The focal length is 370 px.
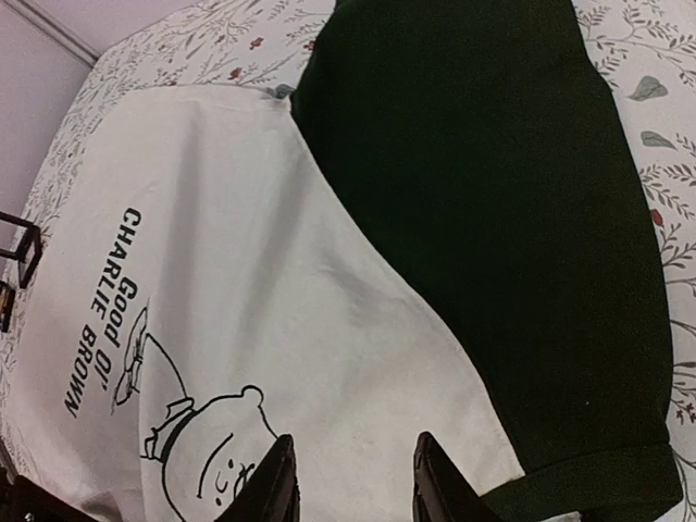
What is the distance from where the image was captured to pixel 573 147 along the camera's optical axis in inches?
6.51

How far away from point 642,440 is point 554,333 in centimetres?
6.9

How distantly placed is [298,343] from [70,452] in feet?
0.955

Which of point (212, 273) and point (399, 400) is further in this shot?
point (212, 273)

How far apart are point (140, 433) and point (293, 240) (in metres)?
0.185

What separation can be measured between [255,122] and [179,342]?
169mm

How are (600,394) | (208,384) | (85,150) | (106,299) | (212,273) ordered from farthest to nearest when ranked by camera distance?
(85,150)
(106,299)
(212,273)
(208,384)
(600,394)

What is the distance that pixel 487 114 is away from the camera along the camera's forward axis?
18.9cm

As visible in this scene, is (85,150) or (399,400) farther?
(85,150)

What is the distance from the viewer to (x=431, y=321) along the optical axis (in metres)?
0.171

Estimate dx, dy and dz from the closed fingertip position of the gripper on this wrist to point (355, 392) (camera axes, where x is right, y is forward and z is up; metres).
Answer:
(0.001, 0.082, -0.012)

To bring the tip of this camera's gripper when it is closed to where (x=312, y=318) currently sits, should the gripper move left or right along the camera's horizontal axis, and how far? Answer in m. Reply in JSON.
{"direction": "left", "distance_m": 0.021}

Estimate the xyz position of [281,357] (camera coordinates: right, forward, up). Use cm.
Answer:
(-3.8, 19.7, -5.3)

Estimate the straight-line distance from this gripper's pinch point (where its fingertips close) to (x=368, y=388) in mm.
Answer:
81

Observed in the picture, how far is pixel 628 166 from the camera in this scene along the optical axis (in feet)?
0.497

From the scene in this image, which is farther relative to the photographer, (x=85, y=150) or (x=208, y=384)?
(x=85, y=150)

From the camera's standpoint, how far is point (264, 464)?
0.075 meters

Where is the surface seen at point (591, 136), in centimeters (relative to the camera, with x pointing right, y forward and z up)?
(13.0, 16.3, 6.6)

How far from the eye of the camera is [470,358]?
0.159 meters

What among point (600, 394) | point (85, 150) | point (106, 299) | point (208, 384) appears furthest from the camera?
point (85, 150)

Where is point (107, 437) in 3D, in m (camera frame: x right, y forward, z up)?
(-0.201, 0.238, -0.148)

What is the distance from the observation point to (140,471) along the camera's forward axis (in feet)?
0.703

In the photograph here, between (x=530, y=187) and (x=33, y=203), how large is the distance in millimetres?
696

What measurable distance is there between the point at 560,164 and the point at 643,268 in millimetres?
67

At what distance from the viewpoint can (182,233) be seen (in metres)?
0.260

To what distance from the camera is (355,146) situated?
217 millimetres

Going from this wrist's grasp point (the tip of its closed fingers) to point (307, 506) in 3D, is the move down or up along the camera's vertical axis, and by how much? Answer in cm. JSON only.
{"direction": "down", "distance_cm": 7.7}
